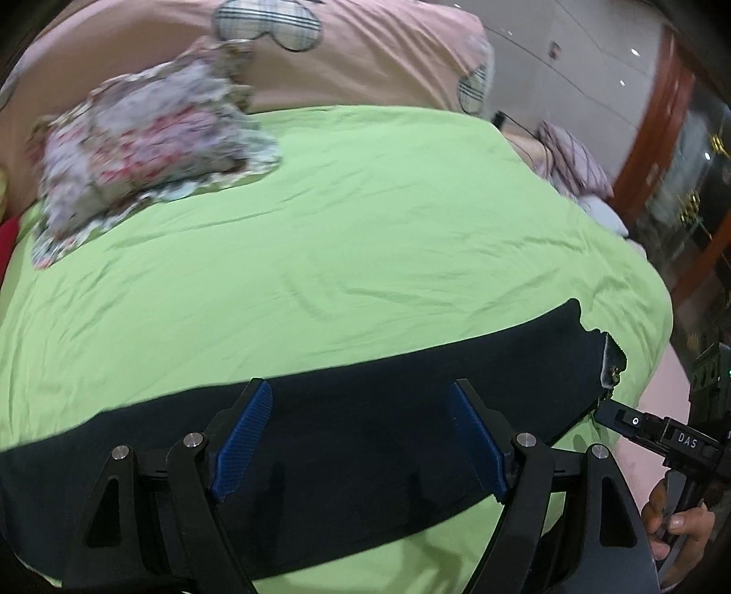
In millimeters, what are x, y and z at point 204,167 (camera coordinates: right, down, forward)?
(-224, -201, 326)

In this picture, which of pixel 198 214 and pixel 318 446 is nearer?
pixel 318 446

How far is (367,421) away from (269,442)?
0.065 metres

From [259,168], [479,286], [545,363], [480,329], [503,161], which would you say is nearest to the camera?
[545,363]

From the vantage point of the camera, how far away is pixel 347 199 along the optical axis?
34.3 centimetres

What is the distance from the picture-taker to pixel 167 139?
0.271 m

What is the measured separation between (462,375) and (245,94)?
0.505 metres

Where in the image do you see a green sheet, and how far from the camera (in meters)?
(366,238), 0.303 meters

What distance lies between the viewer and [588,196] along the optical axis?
92.8 centimetres

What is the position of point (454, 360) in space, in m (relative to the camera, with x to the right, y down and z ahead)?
(0.070, 0.040, 0.199)

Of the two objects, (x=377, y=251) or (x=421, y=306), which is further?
(x=377, y=251)

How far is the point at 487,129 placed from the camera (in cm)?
57.1

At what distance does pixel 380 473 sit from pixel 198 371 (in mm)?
164

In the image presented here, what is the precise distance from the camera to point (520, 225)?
0.360 metres

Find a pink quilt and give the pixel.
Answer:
[366, 50]

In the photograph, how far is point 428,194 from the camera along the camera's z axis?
14.48 inches

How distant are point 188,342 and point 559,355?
336mm

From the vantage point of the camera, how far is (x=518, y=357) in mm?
206

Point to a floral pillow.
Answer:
(146, 137)

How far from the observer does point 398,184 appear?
1.226ft
